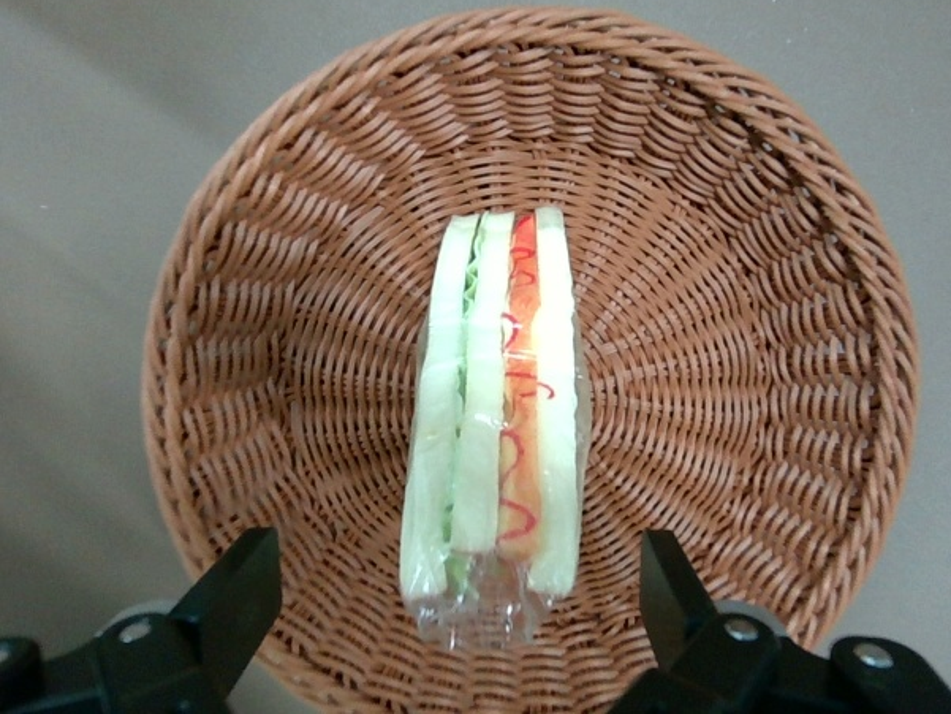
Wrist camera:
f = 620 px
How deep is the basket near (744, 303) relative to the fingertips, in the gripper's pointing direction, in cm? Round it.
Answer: 11 cm.
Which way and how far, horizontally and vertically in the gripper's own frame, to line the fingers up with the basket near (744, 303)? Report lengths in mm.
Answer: 115 mm right; 51 mm up.
